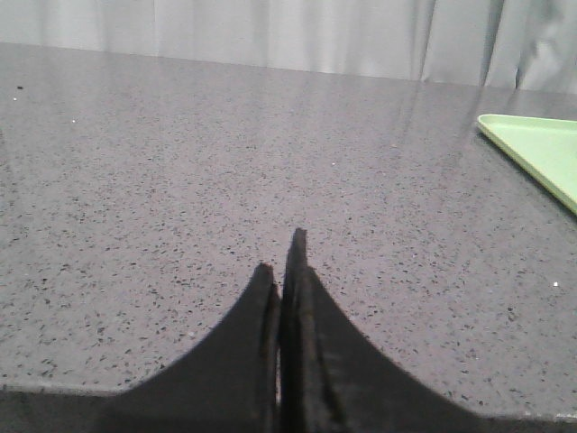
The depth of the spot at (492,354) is 0.207 metres.
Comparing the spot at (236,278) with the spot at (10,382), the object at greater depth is the spot at (236,278).
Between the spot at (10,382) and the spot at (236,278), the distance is 0.108 metres.
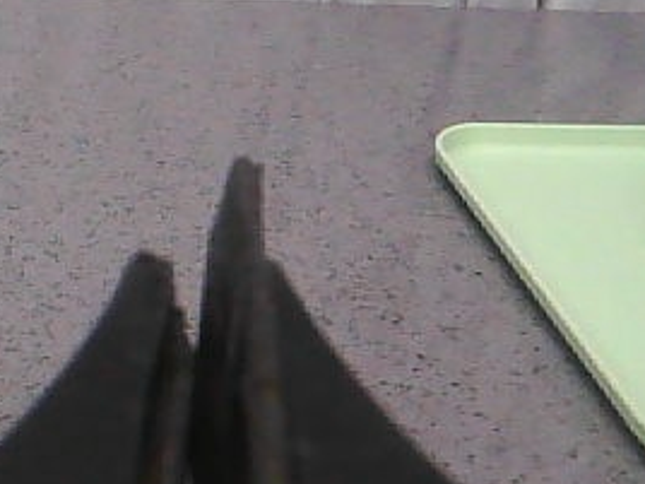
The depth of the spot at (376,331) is 0.469 metres.
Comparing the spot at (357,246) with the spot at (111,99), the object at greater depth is the spot at (111,99).
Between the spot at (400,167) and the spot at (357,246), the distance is 0.092 metres.
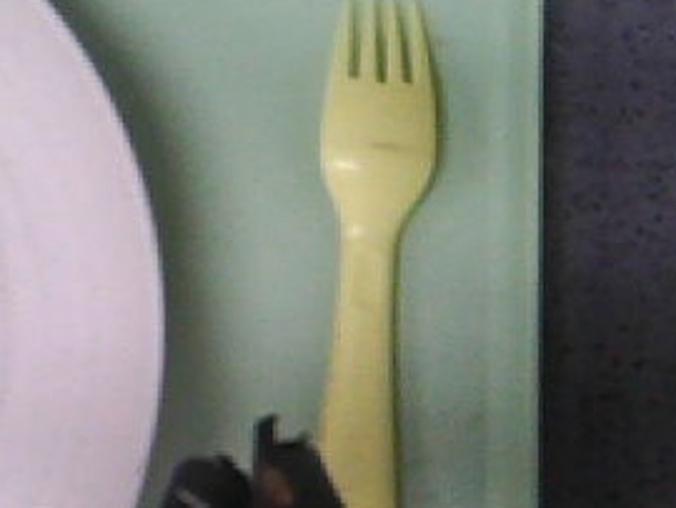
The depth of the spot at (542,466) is 0.279 metres.
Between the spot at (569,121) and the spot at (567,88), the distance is 0.008 metres.
